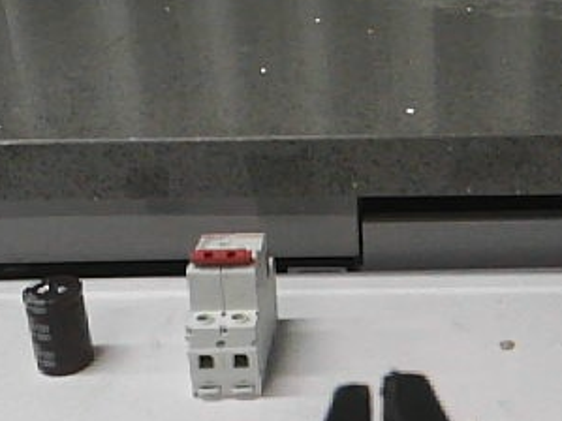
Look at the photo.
Pixel (431, 166) appears at a camera distance of 550 mm.
Between pixel (183, 311) and pixel (523, 410), the lens is nearest to pixel (523, 410).
Pixel (382, 356) lies at a distance from pixel (51, 374) of about 178 mm.
From the viewpoint of this photo, pixel (542, 391) is 464 mm away.
Pixel (382, 356) appears at a camera distance of 507 mm.
